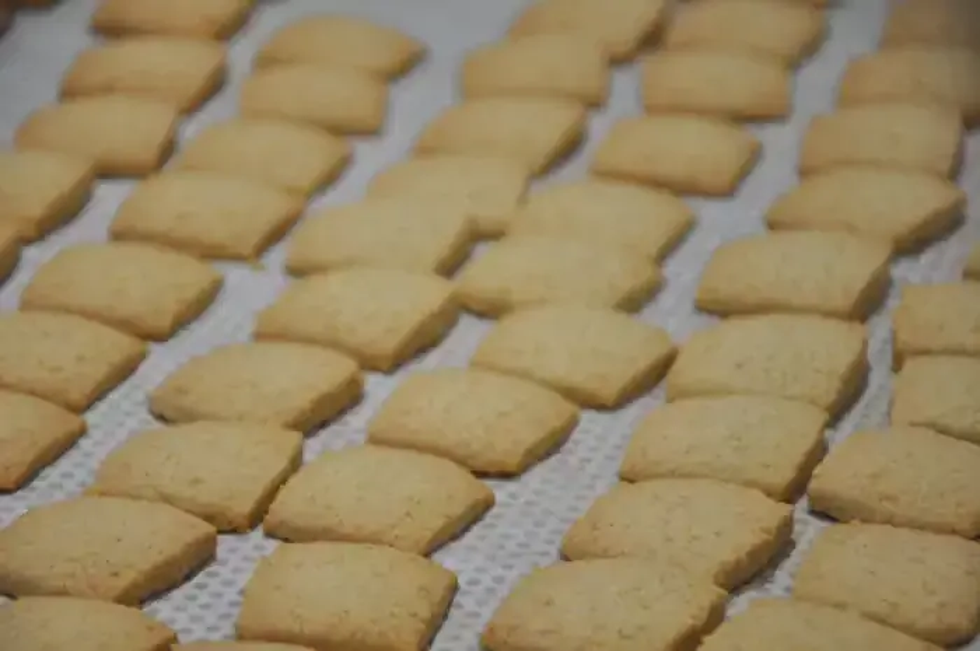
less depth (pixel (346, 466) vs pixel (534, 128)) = pixel (346, 466)
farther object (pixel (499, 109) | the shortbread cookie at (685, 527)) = pixel (499, 109)
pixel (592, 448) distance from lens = 0.683 m
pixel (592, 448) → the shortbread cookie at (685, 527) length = 0.058 m
